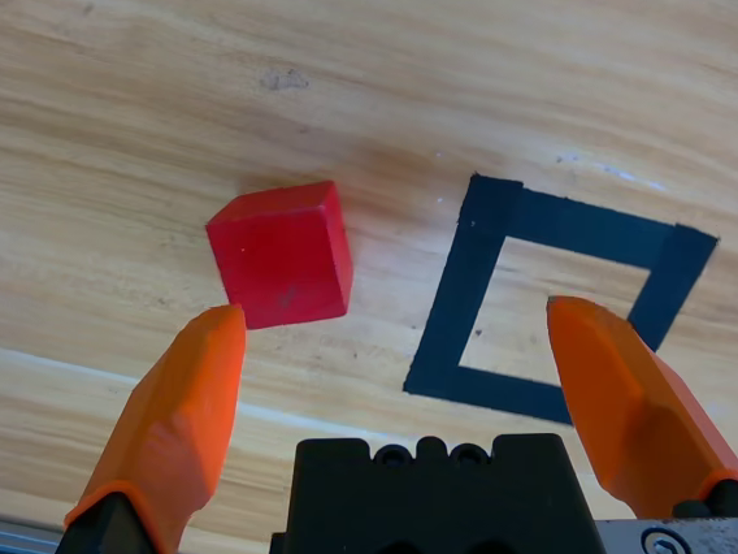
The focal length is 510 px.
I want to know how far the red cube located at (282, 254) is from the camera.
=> 6.6 inches, roughly.
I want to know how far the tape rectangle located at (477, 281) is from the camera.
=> 8.4 inches, roughly.
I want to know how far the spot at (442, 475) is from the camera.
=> 2.9 inches, roughly.
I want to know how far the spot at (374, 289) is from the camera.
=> 8.5 inches, roughly.
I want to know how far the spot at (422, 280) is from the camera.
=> 8.4 inches, roughly.
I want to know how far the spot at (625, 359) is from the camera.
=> 4.2 inches, roughly.
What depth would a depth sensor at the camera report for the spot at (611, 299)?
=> The depth is 8.4 inches.
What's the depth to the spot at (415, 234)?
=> Its depth is about 8.1 inches.
